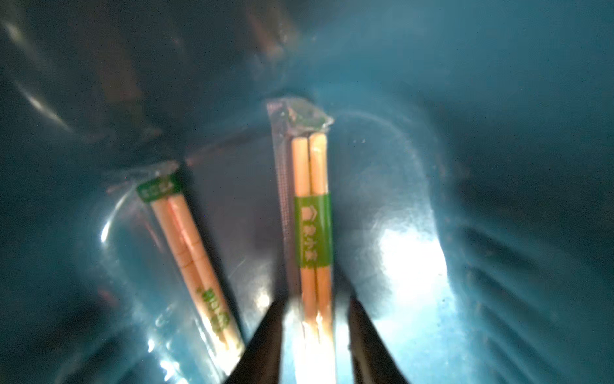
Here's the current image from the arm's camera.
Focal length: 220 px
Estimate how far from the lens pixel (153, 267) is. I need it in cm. 9.1 centimeters.
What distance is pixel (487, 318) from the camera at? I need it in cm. 8.4 centimeters.
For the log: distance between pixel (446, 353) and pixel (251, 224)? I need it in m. 0.097 meters.
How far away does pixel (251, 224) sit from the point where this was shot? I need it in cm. 8.5 centimeters.
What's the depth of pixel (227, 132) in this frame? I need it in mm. 76 millimeters.
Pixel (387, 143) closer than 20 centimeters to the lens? Yes.
